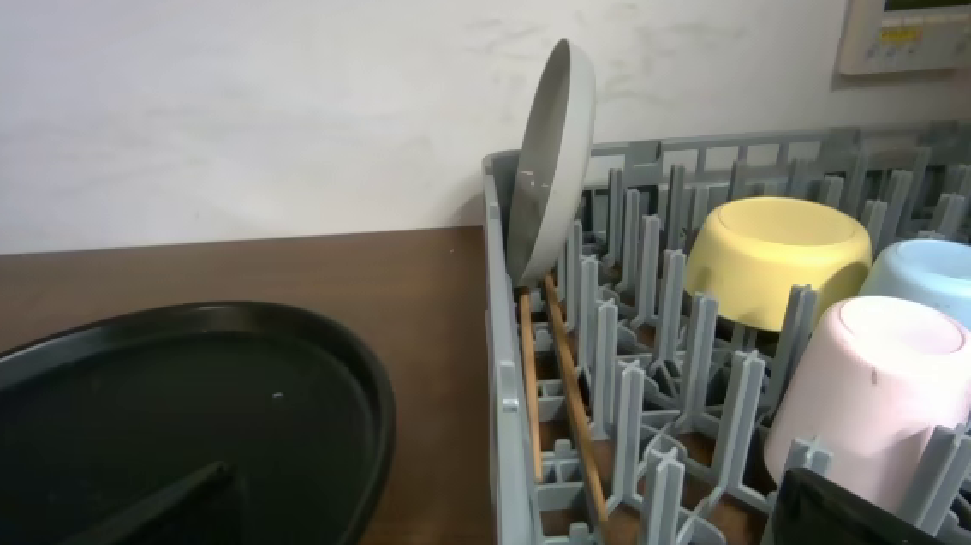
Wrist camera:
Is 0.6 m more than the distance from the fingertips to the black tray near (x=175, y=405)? yes
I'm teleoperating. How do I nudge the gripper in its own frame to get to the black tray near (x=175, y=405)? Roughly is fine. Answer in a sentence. You'd move 0.23 m to the left, 0.16 m down and 0.24 m forward.
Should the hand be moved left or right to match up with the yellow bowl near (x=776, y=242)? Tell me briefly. Confirmed: right.
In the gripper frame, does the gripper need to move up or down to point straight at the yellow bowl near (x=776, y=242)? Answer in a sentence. Move the gripper down.
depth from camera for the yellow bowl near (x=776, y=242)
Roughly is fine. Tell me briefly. 0.33 m or so.
